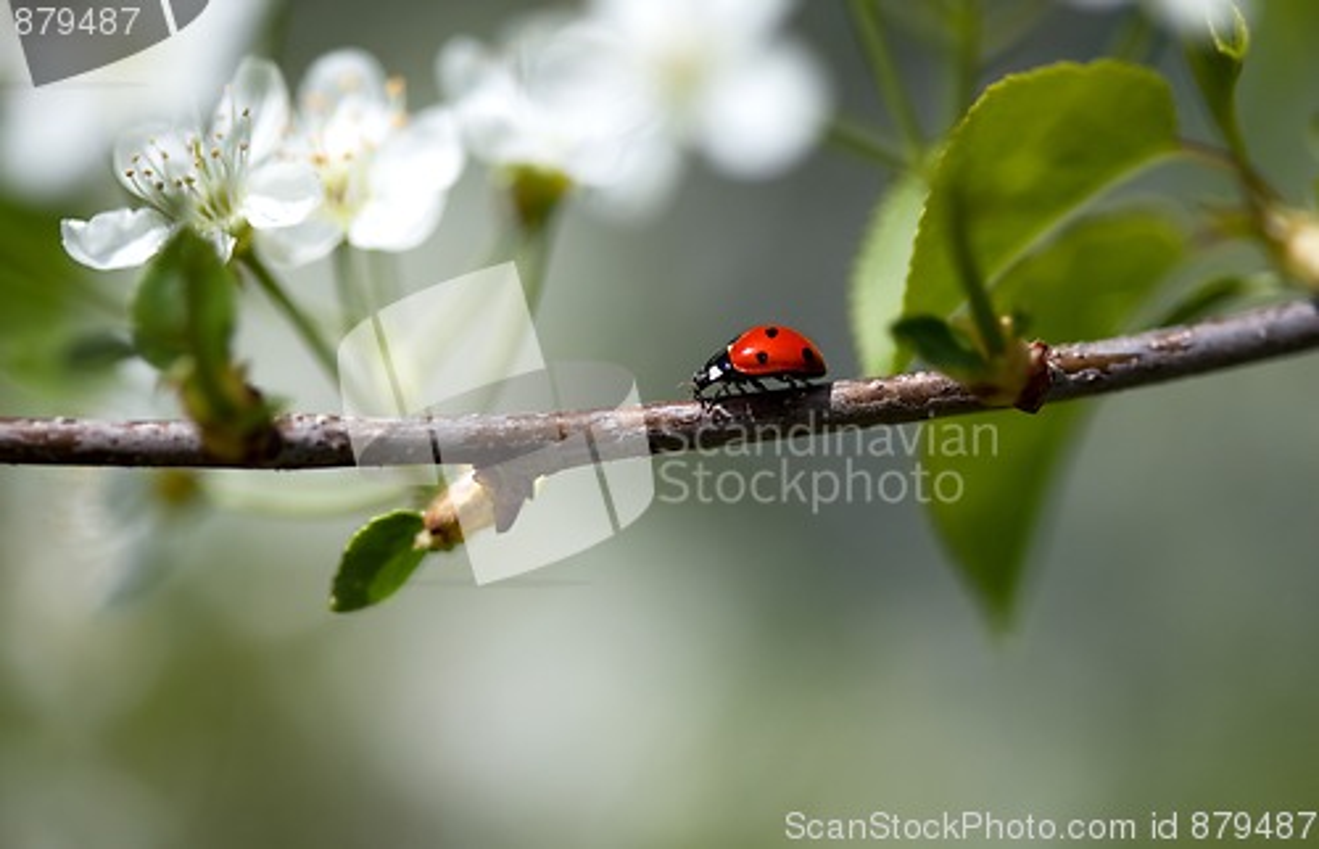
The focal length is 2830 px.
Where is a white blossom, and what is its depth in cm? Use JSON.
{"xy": [204, 177], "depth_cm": 17.1}
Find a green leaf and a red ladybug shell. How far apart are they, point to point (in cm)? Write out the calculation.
Green leaf: pixel (1040, 444), depth ≈ 19.5 cm
Red ladybug shell: pixel (776, 354), depth ≈ 16.6 cm
Difference across the image ≈ 2.0 cm
Depth difference = 19.5 − 16.6 = 2.9 cm
Straight-line distance = √(difference across the image² + depth difference²) = √(2.0² + 2.9²) = 3.5 cm
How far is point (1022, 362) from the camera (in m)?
0.154
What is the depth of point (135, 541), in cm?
21.8
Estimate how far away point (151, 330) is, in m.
0.154
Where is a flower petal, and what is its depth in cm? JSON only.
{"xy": [117, 238], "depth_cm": 16.3}
